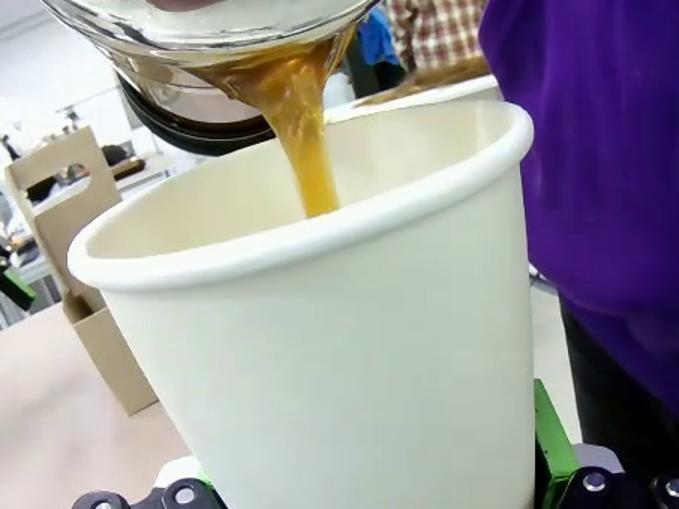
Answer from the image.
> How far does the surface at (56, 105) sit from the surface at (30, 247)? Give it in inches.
160.3 in.
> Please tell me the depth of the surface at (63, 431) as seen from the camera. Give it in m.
0.415 m.
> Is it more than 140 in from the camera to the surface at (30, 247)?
No.
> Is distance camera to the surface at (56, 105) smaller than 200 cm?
No.
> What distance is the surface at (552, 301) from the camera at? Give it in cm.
196.8 cm.
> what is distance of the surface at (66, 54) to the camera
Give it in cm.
534.4 cm.
